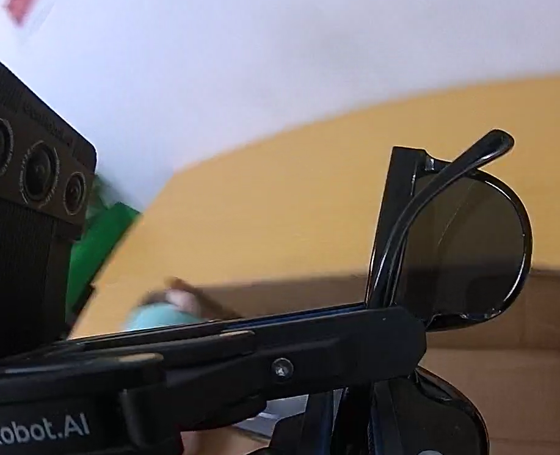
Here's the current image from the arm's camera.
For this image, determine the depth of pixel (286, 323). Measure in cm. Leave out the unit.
9.4

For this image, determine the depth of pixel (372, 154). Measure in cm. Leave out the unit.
52.5

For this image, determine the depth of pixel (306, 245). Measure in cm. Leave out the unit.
44.6

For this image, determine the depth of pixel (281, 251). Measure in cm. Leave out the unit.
46.7

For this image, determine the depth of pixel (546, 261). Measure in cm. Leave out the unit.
25.3

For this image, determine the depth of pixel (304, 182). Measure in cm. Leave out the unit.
56.8

